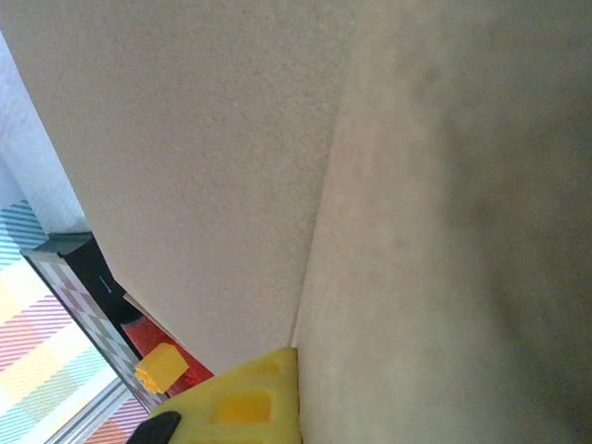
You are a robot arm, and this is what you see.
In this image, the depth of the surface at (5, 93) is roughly 361 mm.
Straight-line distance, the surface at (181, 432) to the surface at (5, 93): 423 mm.
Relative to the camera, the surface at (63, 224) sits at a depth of 484 mm.
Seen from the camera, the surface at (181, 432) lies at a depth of 59 mm.
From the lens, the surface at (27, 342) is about 632 mm away.
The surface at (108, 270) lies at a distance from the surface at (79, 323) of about 188 mm.
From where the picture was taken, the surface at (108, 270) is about 441 mm away.
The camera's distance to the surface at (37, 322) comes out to 632 mm.
